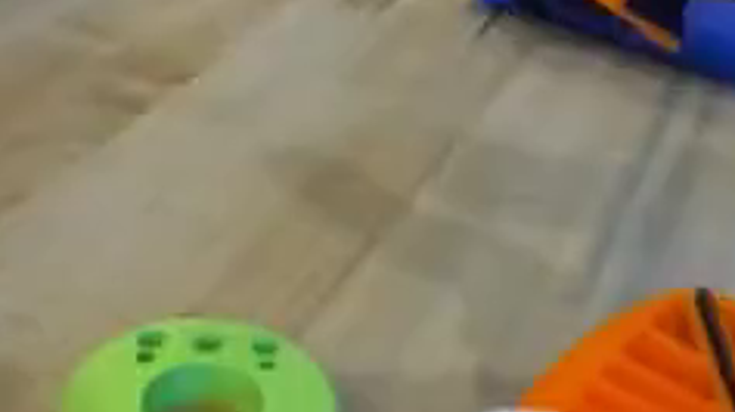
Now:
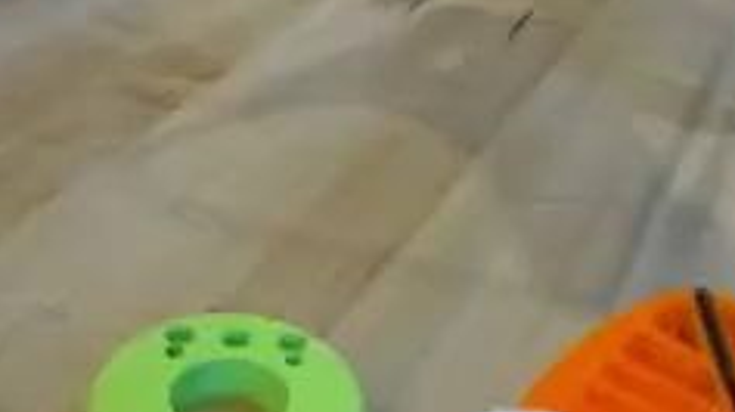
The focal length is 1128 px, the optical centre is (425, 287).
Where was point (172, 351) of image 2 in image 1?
[143, 357]
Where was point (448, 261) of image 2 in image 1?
[420, 262]
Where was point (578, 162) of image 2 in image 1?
[549, 161]
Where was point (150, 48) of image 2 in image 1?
[117, 51]
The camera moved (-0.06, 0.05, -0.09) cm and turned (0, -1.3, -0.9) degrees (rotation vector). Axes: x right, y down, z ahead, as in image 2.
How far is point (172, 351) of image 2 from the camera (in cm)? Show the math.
In image 1: (143, 357)
Lens distortion: small
Corrected for the turn = (143, 357) rotated by (0, 1.3, 0.9) degrees = (169, 352)
Shift in x = 169 - 172 = -3 px, too small to triangulate
Estimated depth: about 38.0 cm
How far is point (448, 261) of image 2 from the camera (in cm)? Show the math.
In image 1: (420, 262)
Lens distortion: small
Corrected for the turn = (420, 262) rotated by (0, 1.3, 0.9) degrees = (446, 262)
Shift in x = 446 - 448 = -2 px, too small to triangulate
Estimated depth: about 47.6 cm
